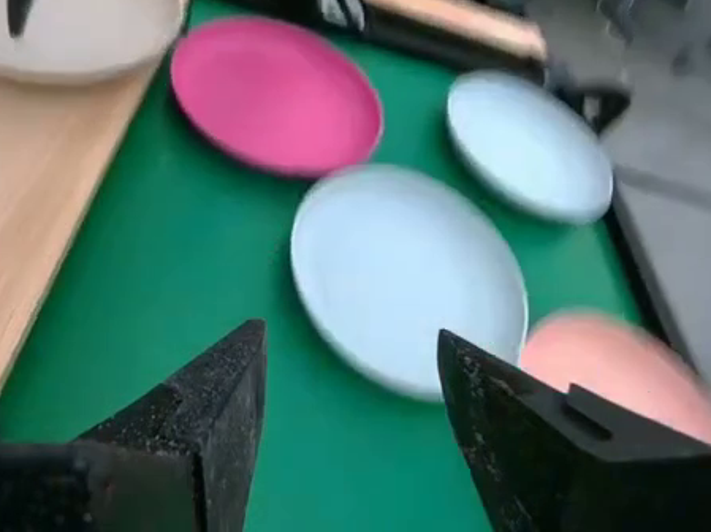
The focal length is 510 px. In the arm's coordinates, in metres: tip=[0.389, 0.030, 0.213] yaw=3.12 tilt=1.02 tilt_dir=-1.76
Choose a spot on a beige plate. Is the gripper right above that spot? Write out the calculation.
Beige plate: pixel (65, 41)
Spot straight below the gripper: (215, 512)
Error right in the picture ≈ -0.146 m
Error up in the picture ≈ 0.295 m
Picture right, in the arm's axes = (cos(yaw), sin(yaw)) = (cos(3.12), sin(3.12)) = (-1.000, 0.022)
Picture up, in the arm's axes = (-sin(yaw), cos(yaw)) = (-0.022, -1.000)
Move = error right × picture right + error up × picture up = -0.146 × (-1.000, 0.022) + 0.295 × (-0.022, -1.000) = (0.140, -0.298) m
Goal = tip + move = (0.389, 0.030) + (0.140, -0.298) = (0.529, -0.268) m
Distance to move = √(0.140² + (-0.298)²) = 0.329 m
Lined up (within 0.02 m)? 0.329 ≥ 0.02, so no
